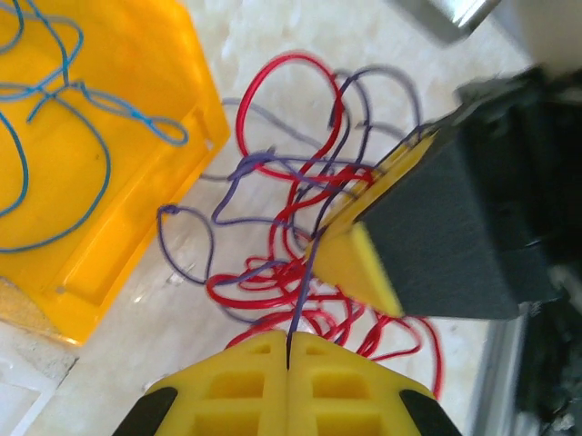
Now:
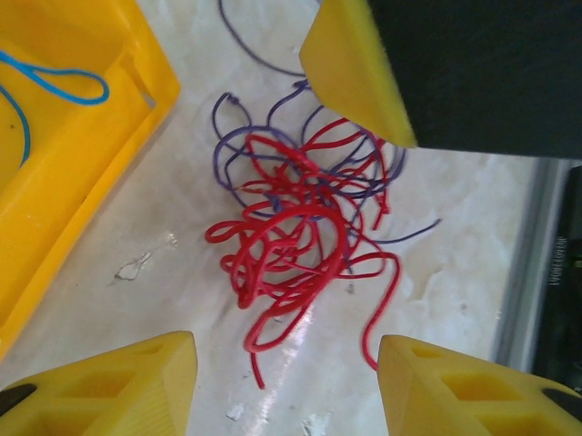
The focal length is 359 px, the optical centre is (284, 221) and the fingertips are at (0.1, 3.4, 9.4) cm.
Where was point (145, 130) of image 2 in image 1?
[204, 166]
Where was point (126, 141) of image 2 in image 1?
[190, 173]
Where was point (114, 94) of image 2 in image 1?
[190, 139]
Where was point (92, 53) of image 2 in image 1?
[171, 105]
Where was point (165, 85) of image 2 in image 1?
[221, 134]
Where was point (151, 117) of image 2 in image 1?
[209, 156]
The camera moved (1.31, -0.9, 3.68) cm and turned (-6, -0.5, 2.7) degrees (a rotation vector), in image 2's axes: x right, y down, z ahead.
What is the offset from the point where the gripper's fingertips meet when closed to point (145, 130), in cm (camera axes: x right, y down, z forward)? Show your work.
In image 1: (204, 166)
Lens distortion: small
With the camera's turn undone = (204, 166) rotated by (6, 0.5, -2.7) degrees = (202, 131)
Disparity in x = 202 - 145 = 57 px
Pixels from centre = 202 - 284 = -82 px
Depth = (focal length * move right - pixels from centre * move ahead) / disparity = (359 * 1.31 - (-82) * 3.68) / 57 = (470.29 - (-301.76)) / 57 = 772.05 / 57 = 13.5 cm
Right of the camera = (x - centre x) * depth / focal length = (145 - 284) * 13.5 / 359 = -5.2 cm
Down from the camera = (y - centre y) * depth / focal length = (130 - 221) * 13.5 / 359 = -3.4 cm
Offset = (right, down, depth) - fingertips = (-5.2, -3.4, 13.5) - (0.1, 3.4, 9.4) = (-5.3, -6.8, 4.1) cm
Between the fingers? no
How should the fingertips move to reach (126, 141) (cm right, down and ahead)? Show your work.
In image 1: (190, 173)
Lens distortion: small
With the camera's turn undone = (190, 173) rotated by (6, 0.5, -2.7) degrees = (188, 139)
Disparity in x = 188 - 126 = 62 px
Pixels from centre = 188 - 284 = -96 px
Depth = (focal length * move right - pixels from centre * move ahead) / disparity = (359 * 1.31 - (-96) * 3.68) / 62 = (470.29 - (-353.28)) / 62 = 823.57 / 62 = 13.3 cm
Right of the camera = (x - centre x) * depth / focal length = (126 - 284) * 13.3 / 359 = -5.9 cm
Down from the camera = (y - centre y) * depth / focal length = (141 - 221) * 13.3 / 359 = -3.0 cm
Offset = (right, down, depth) - fingertips = (-5.9, -3.0, 13.3) - (0.1, 3.4, 9.4) = (-6.0, -6.4, 3.9) cm
Between the fingers? no
